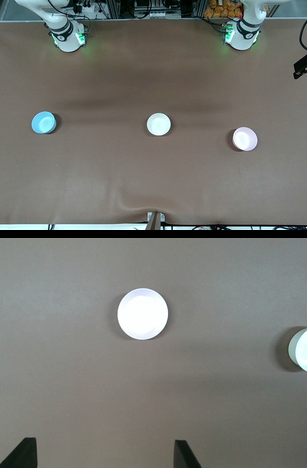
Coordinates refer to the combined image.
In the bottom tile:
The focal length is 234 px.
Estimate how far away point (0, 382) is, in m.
0.646
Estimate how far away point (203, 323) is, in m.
0.596
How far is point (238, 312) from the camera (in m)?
0.586
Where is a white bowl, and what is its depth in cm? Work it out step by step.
Location: (302, 349)
Edges: (299, 331), (299, 367)
Span in pixels = 367 − 331 = 36 px
Real span ≈ 8.9 cm
Depth = focal length × real span / span in pixels = 234 × 8.9 / 36 = 57.8 cm
